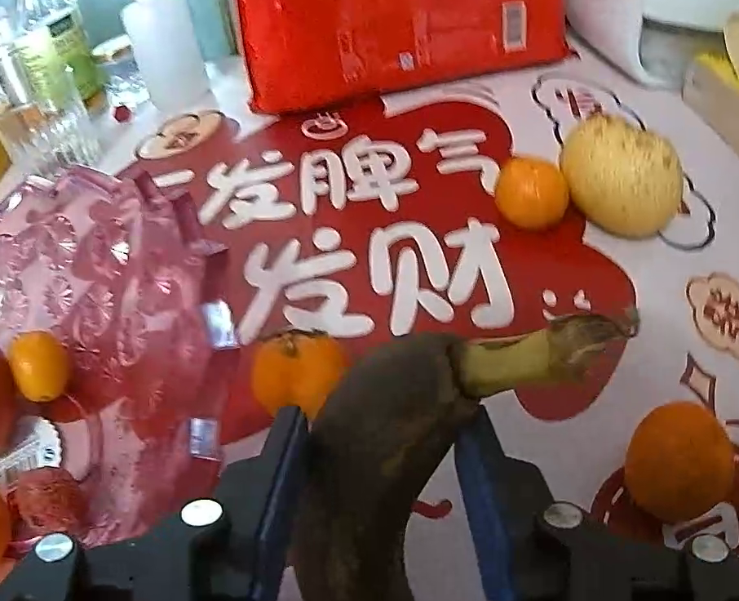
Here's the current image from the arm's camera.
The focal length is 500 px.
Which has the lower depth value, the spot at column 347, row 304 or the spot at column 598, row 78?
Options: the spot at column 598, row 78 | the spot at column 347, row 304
the spot at column 347, row 304
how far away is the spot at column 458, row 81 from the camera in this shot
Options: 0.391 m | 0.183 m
0.391 m
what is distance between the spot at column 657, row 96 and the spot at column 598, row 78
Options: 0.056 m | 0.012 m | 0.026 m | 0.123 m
0.056 m
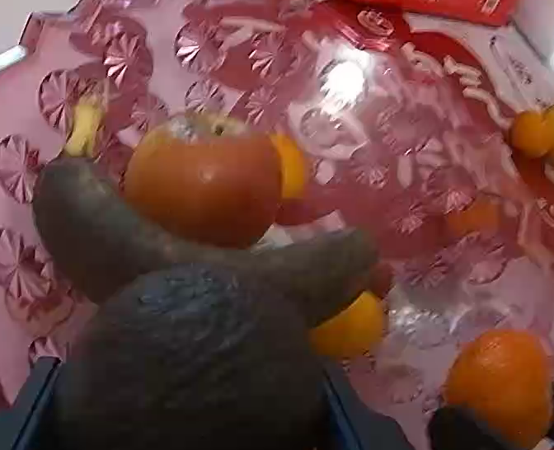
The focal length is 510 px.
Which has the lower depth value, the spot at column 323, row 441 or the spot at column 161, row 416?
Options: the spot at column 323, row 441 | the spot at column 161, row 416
the spot at column 161, row 416
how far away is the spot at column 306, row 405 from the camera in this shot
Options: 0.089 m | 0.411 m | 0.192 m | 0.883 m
0.089 m
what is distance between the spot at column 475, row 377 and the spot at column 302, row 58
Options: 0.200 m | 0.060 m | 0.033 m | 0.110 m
0.200 m
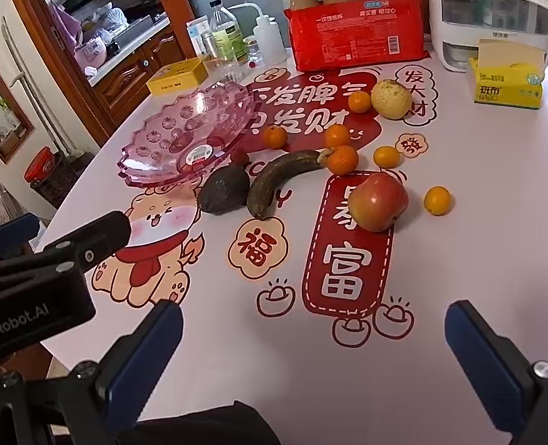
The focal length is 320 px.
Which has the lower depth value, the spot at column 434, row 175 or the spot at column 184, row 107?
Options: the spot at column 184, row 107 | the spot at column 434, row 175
the spot at column 434, row 175
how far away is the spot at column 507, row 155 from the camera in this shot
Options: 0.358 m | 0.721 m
0.358 m
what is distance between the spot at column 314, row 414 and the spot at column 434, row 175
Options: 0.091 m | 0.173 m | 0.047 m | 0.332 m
0.332 m
